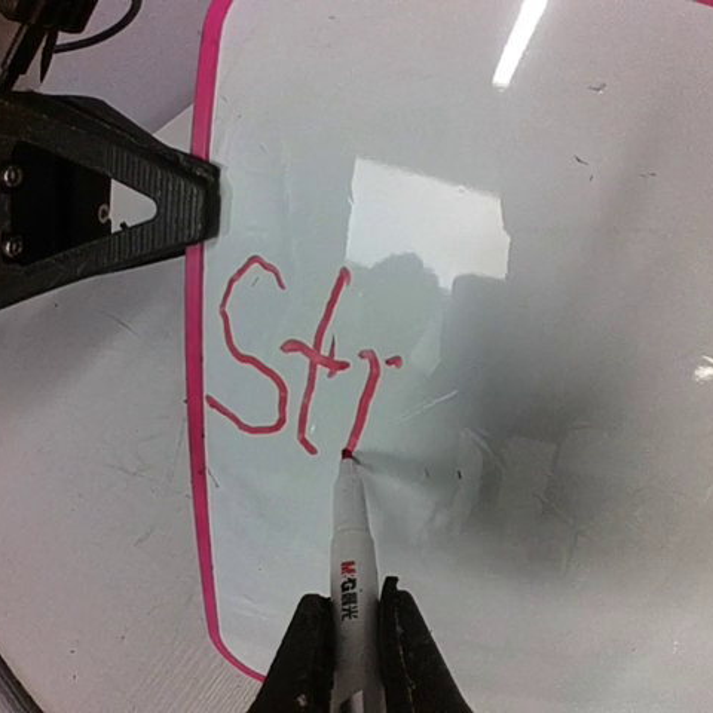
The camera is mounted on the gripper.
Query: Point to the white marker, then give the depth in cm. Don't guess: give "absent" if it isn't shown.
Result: (352, 565), 9.3 centimeters
